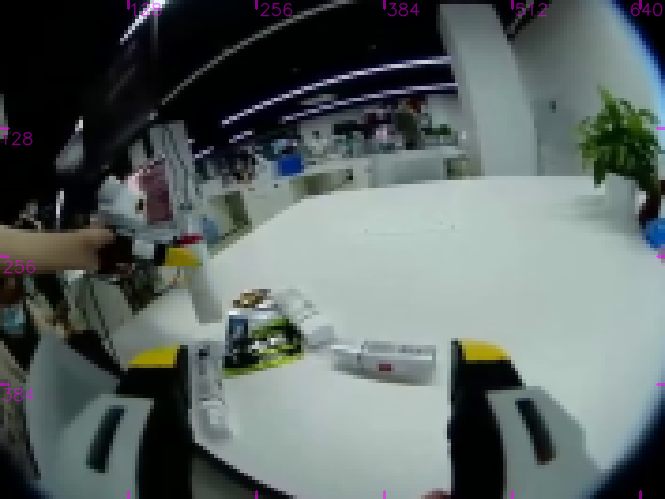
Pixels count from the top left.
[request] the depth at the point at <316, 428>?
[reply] ~195mm
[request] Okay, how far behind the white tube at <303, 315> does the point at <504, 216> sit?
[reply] ~205mm
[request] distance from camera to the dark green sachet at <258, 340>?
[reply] ~332mm
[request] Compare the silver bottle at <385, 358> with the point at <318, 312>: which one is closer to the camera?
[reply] the silver bottle at <385, 358>
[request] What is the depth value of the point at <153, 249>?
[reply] ~254mm
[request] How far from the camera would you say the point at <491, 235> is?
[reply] ~464mm
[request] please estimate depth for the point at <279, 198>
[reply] ~2862mm
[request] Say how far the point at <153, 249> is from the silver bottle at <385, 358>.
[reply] ~311mm
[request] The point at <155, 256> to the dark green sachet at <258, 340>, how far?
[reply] ~192mm
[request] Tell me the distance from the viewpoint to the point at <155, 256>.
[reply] ~256mm
